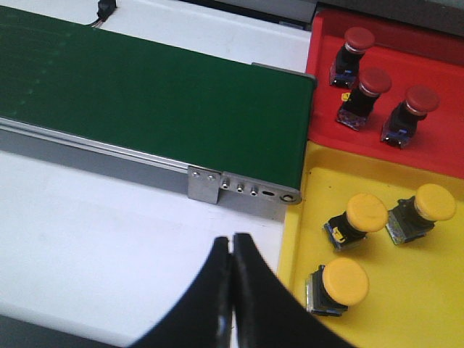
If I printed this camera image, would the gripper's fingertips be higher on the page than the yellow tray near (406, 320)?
yes
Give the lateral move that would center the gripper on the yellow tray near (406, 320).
0.168 m to the right
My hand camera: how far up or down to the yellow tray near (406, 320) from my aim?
0.194 m down
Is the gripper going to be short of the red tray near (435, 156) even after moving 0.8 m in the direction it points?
no
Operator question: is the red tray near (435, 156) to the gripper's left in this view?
no
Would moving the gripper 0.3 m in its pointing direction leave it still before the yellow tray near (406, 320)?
no
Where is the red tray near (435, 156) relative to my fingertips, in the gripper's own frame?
0.256 m to the right, 0.078 m down and 0.337 m forward
